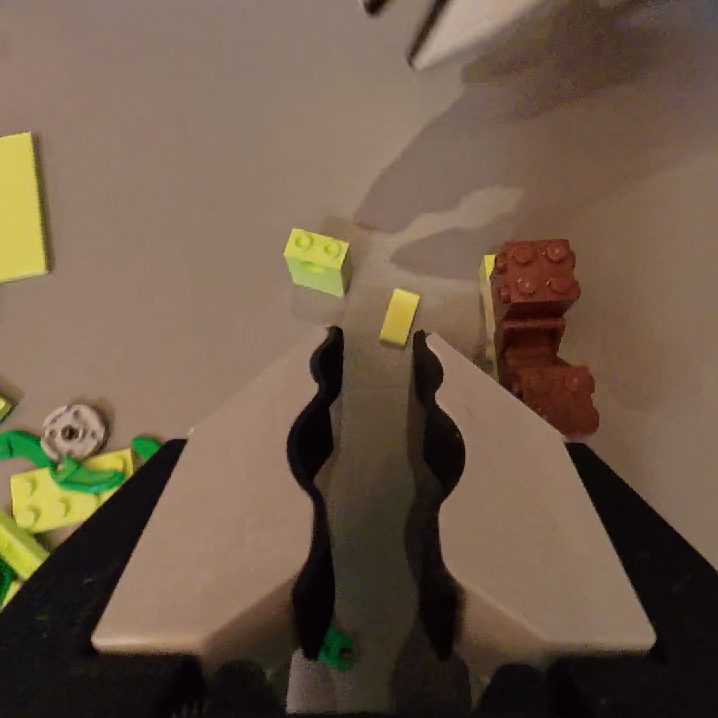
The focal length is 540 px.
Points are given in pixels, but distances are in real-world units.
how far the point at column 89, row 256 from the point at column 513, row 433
Around 0.139 metres, point to point.
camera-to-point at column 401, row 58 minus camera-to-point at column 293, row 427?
Something like 0.089 metres.
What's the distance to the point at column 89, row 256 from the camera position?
Roughly 0.170 metres from the viewpoint.
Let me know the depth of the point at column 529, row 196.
Maybe 0.171 metres.
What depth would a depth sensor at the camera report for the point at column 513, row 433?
Roughly 0.095 metres from the viewpoint.
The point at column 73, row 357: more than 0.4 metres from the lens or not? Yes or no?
no
